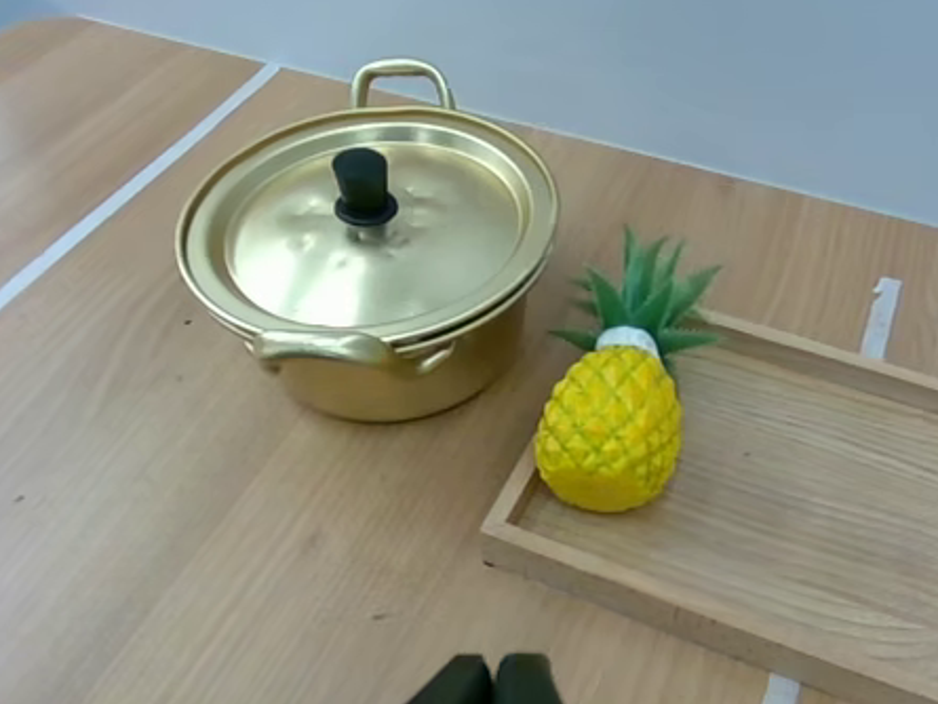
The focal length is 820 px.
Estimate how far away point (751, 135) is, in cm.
48.9
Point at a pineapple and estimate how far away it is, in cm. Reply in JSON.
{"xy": [610, 433], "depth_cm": 30.9}
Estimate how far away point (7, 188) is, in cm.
49.4
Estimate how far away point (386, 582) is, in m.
0.341
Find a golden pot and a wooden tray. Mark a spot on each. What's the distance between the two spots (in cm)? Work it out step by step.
Golden pot: pixel (369, 243), depth ≈ 35.2 cm
Wooden tray: pixel (928, 549), depth ≈ 34.5 cm
Offset across the image ≈ 27.2 cm
Depth offset = 35.2 - 34.5 = 0.7 cm
Distance = √(offset across the image² + depth offset²) = √(27.2² + 0.7²) = 27.2 cm
